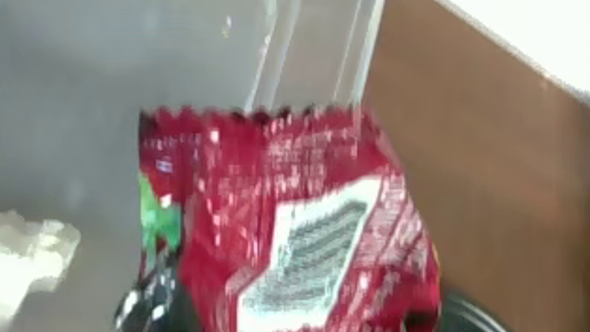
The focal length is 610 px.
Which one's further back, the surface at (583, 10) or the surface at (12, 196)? The surface at (583, 10).
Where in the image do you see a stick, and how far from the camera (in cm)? Not in this picture.
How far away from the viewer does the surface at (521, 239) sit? 51.7 centimeters.
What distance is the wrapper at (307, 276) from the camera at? 10.6 centimeters.
